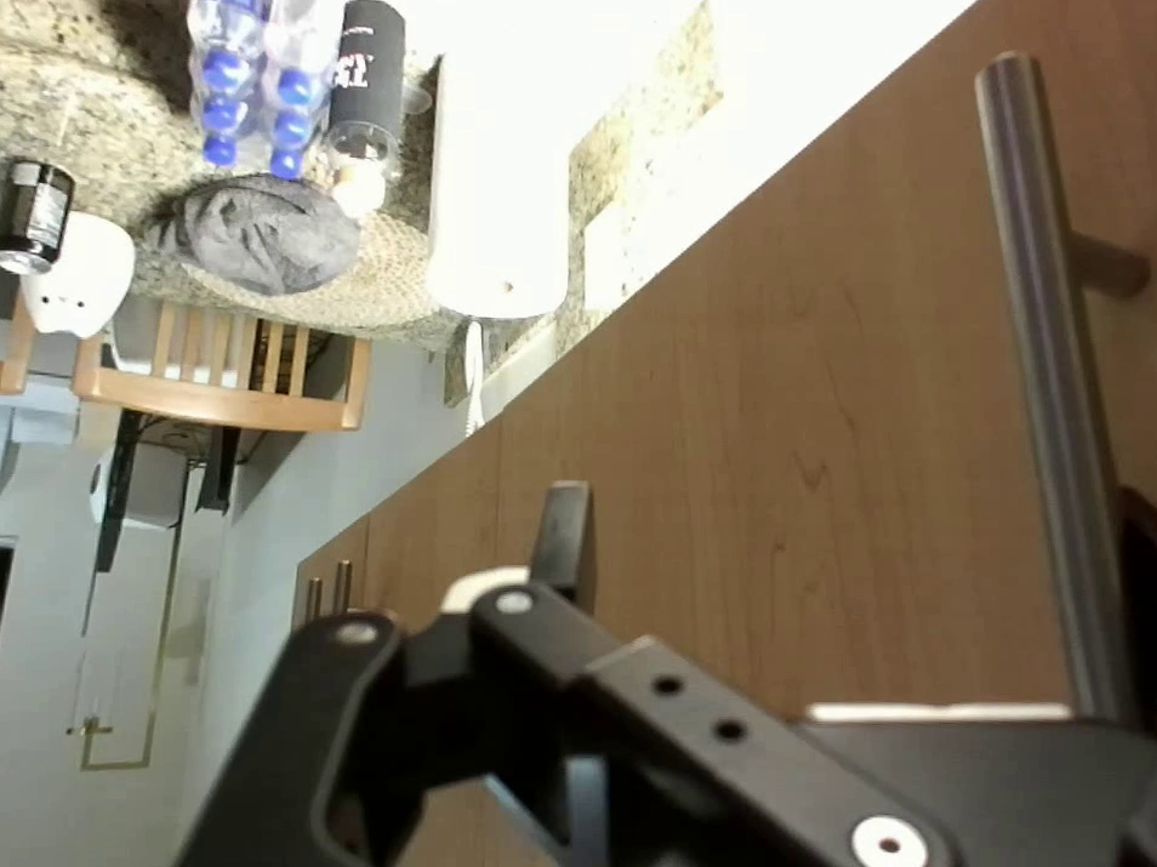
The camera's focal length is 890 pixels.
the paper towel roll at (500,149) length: 295 millimeters
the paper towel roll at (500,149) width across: 155 millimeters
